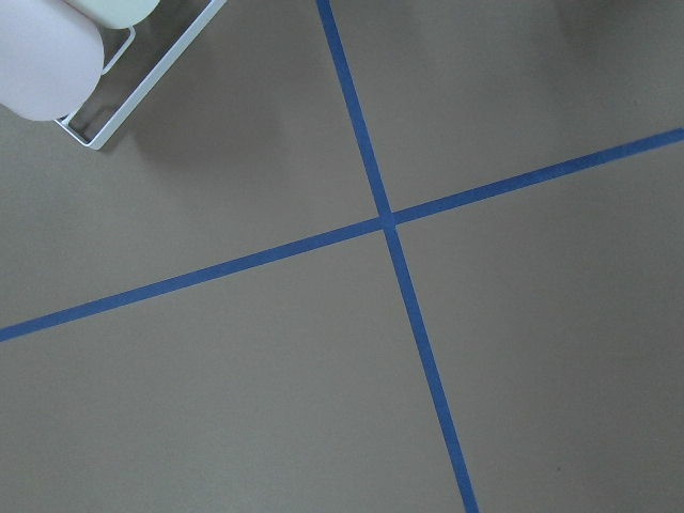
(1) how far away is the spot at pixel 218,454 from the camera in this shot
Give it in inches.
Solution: The depth is 15.3 inches.
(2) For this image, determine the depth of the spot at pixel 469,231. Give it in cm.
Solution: Around 37.9 centimeters.
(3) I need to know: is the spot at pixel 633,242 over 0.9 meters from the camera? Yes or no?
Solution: No
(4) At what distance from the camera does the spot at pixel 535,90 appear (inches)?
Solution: About 14.8 inches.
